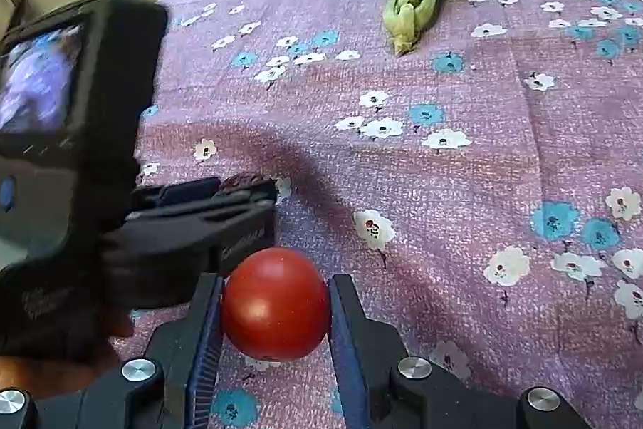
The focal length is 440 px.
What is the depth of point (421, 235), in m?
0.20
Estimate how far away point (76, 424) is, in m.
0.06
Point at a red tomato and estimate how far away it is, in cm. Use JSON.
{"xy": [273, 303], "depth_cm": 10.6}
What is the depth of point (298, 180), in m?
0.26
